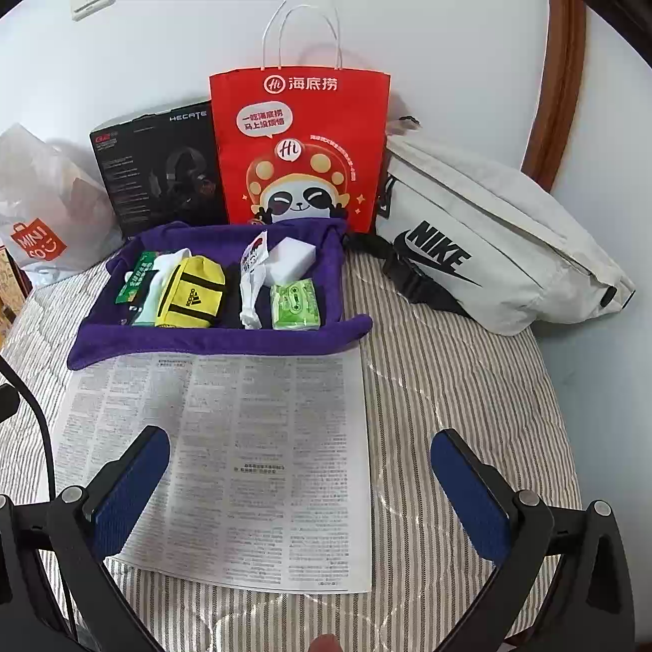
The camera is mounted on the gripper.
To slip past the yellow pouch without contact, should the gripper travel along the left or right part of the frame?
right
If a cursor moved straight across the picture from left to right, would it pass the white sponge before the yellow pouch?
no
